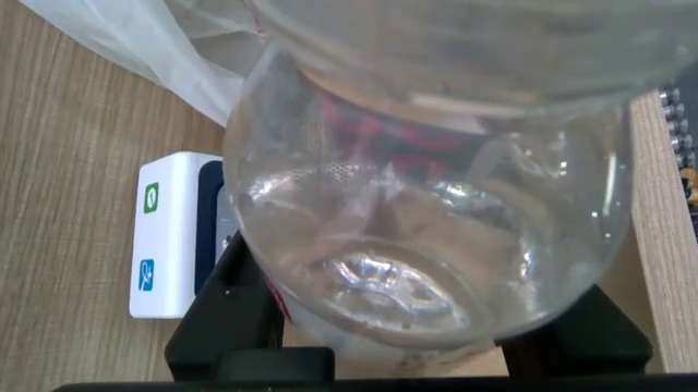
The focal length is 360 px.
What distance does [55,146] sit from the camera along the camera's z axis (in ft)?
0.673

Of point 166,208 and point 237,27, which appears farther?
point 237,27

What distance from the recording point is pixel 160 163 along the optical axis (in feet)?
0.700

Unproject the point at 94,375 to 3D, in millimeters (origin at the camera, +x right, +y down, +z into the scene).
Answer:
(-143, 101, 199)

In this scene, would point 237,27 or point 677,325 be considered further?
point 237,27

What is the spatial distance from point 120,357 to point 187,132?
0.499ft

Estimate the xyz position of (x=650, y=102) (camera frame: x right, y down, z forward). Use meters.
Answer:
(0.180, -0.055, 0.216)

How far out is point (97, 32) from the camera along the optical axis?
201mm

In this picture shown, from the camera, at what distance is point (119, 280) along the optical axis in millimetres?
216

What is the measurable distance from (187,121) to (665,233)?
1.034ft

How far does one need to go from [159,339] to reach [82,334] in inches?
1.64

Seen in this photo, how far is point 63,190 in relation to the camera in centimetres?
20.4

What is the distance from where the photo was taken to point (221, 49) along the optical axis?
0.285 metres

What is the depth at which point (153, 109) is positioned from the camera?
0.813ft

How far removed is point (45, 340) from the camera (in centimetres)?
18.7

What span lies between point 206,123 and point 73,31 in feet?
0.306
